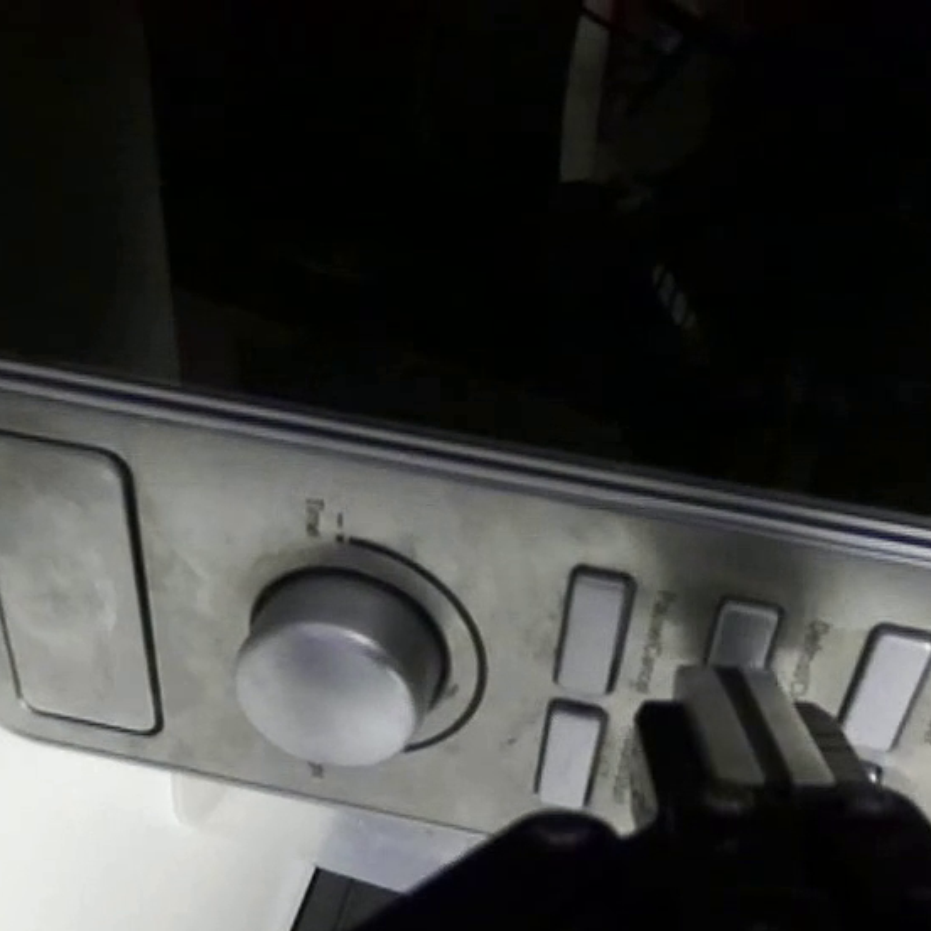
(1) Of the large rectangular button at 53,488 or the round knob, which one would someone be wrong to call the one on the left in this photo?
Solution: The round knob
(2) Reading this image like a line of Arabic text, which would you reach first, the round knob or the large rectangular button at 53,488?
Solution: The round knob
